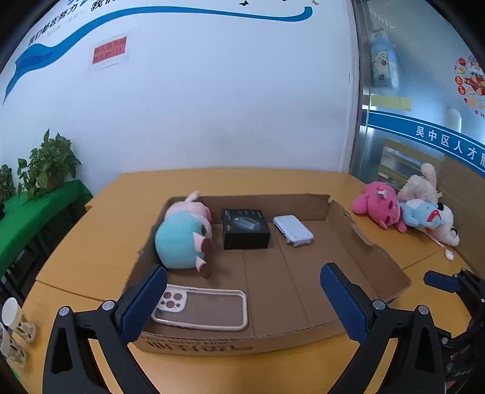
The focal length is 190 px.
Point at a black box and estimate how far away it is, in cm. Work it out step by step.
Location: (245, 228)
Opposite edges: (223, 229), (269, 228)
Span in pixels = sqrt((269 - 223)^2 + (229 - 228)^2) = 46 px
True span ≈ 10.0 cm
Depth = focal length * true span / span in pixels = 190 * 10.0 / 46 = 41.3 cm
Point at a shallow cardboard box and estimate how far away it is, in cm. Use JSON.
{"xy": [372, 254], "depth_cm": 31.7}
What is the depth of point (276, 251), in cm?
40.6
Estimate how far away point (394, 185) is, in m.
0.766
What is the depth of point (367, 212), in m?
0.568
